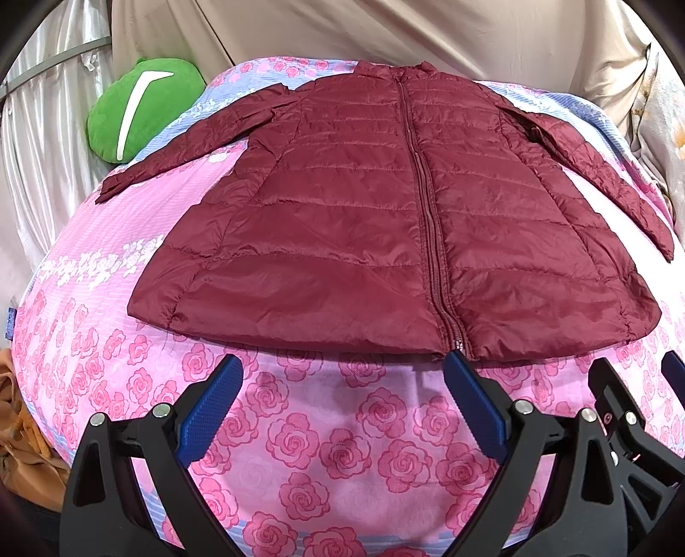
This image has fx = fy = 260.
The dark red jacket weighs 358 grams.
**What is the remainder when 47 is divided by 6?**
The remainder when 47 is divided by 6 is 5.

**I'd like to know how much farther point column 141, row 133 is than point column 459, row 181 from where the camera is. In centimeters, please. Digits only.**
21.1

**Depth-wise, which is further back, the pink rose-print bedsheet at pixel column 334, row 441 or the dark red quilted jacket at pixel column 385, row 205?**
dark red quilted jacket

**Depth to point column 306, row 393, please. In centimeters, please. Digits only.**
15.4

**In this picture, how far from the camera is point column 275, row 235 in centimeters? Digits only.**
20.0

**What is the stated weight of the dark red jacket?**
358 grams

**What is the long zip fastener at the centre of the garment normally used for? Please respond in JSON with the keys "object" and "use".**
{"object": "zip fastener", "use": "opening and closing the front of the garment"}

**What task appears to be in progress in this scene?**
Folding a jacket

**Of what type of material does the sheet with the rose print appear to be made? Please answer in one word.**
Fabric

